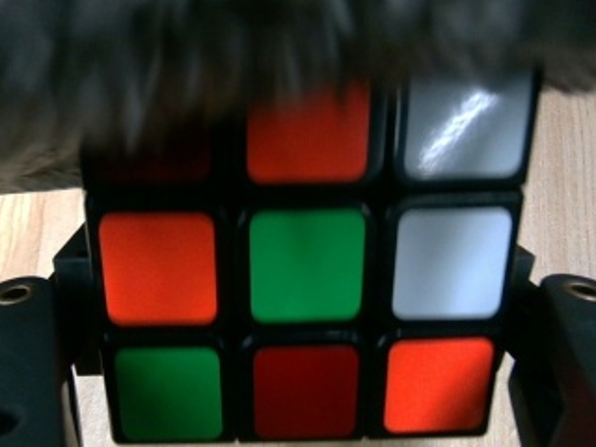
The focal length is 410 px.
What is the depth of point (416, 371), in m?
0.069
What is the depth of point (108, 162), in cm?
6.1
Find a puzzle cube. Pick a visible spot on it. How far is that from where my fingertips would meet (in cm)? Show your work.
Where the fingertips would meet: at (283, 230), depth ≈ 11.2 cm
Puzzle cube: at (304, 267), depth ≈ 6.5 cm
Forward = object depth - fingertip depth = 6.5 - 11.2 = -4.7 cm
Right of the fingertips ≈ -0.1 cm
Down from the fingertips ≈ 0.5 cm
Total distance = √(forward² + right² + down²) = √((-4.7)² + (-0.1)² + 0.5²) = 4.7 cm
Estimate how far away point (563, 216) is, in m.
0.143
